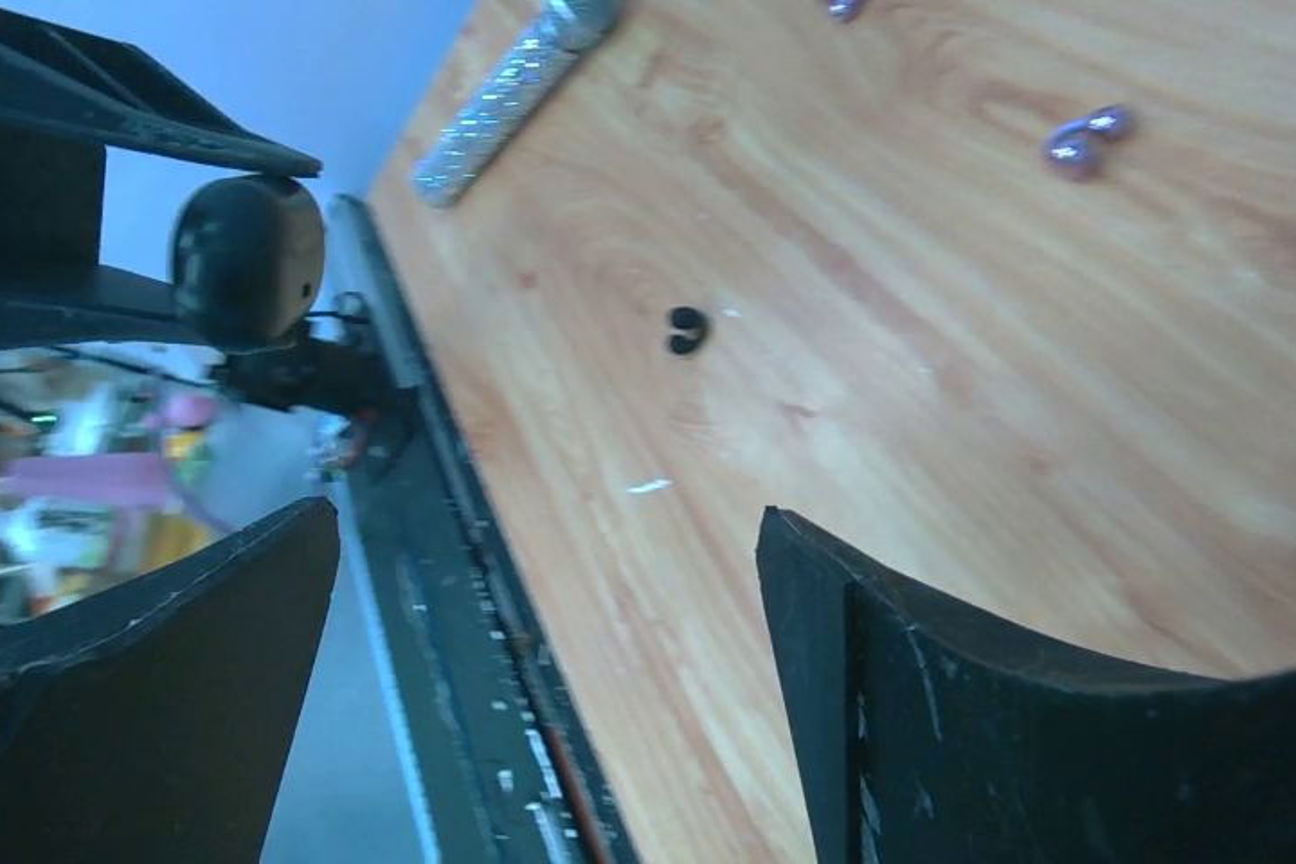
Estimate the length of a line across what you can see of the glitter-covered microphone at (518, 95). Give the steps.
Real size ≈ 4.4 cm
Edges: (492, 70), (535, 111)
Size in the image = √((535 - 492)² + (111 - 70)²) = 59 px
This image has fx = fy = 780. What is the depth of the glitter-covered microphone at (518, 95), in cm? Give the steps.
Distance = focal length × real size / size in the image = 780 × 4.4 / 59 = 58.2 cm
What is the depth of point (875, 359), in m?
0.348
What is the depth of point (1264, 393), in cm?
24.5
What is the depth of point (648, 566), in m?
0.420
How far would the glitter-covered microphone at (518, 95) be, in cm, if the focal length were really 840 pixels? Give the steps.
Distance = focal length × real size / size in the image = 840 × 4.4 / 59 = 62.6 cm
